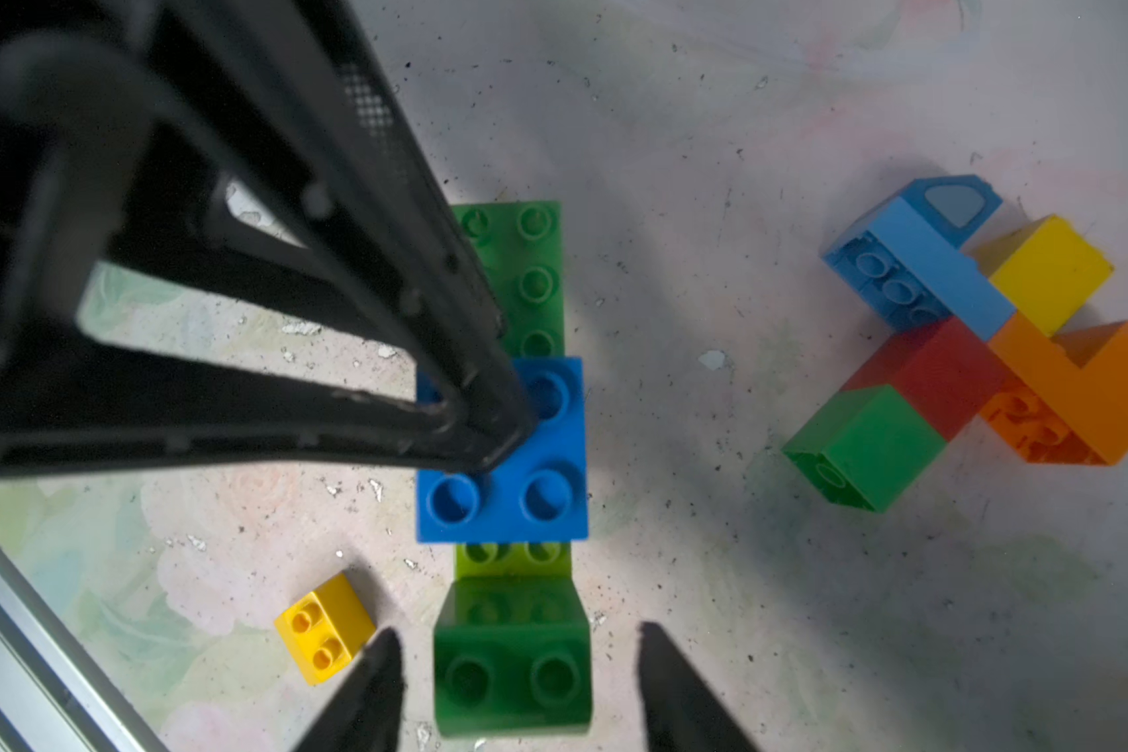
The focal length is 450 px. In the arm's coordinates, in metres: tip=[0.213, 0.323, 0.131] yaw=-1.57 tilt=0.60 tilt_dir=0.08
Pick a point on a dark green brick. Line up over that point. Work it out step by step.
Dark green brick: pixel (510, 672)
Where the gripper would land: (512, 645)
Error right in the image: about 0.001 m
Error up in the image: about 0.001 m
Image right, in the arm's axes = (cos(yaw), sin(yaw)) = (cos(-1.57), sin(-1.57)) = (0.001, -1.000)
Image up, in the arm's axes = (-sin(yaw), cos(yaw)) = (1.000, 0.001)
Move = error right * image right + error up * image up = 0.001 * (0.001, -1.000) + 0.001 * (1.000, 0.001) = (0.001, -0.001) m
New position = tip + move = (0.213, 0.323) + (0.001, -0.001) = (0.214, 0.322) m
Distance to move = sqrt(0.001^2 + (-0.001)^2) = 0.001 m
Lined up before moving (within 0.02 m)? 0.001 < 0.02, so yes
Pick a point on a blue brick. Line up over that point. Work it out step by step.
Blue brick: pixel (528, 460)
Where the gripper would land: (512, 645)
Error right in the image: about 0.004 m
Error up in the image: about 0.036 m
Image right, in the arm's axes = (cos(yaw), sin(yaw)) = (cos(-1.57), sin(-1.57)) = (0.001, -1.000)
Image up, in the arm's axes = (-sin(yaw), cos(yaw)) = (1.000, 0.001)
Move = error right * image right + error up * image up = 0.004 * (0.001, -1.000) + 0.036 * (1.000, 0.001) = (0.036, -0.004) m
New position = tip + move = (0.213, 0.323) + (0.036, -0.004) = (0.249, 0.319) m
Distance to move = sqrt(0.036^2 + (-0.004)^2) = 0.036 m
Lined up before moving (within 0.02 m)? 0.036 >= 0.02, so no
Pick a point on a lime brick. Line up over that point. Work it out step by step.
Lime brick: pixel (510, 557)
Where the gripper would land: (512, 645)
Error right in the image: about -0.001 m
Error up in the image: about 0.015 m
Image right, in the arm's axes = (cos(yaw), sin(yaw)) = (cos(-1.57), sin(-1.57)) = (0.001, -1.000)
Image up, in the arm's axes = (-sin(yaw), cos(yaw)) = (1.000, 0.001)
Move = error right * image right + error up * image up = -0.001 * (0.001, -1.000) + 0.015 * (1.000, 0.001) = (0.015, 0.001) m
New position = tip + move = (0.213, 0.323) + (0.015, 0.001) = (0.228, 0.324) m
Distance to move = sqrt(0.015^2 + 0.001^2) = 0.015 m
Lined up before moving (within 0.02 m)? 0.015 < 0.02, so yes
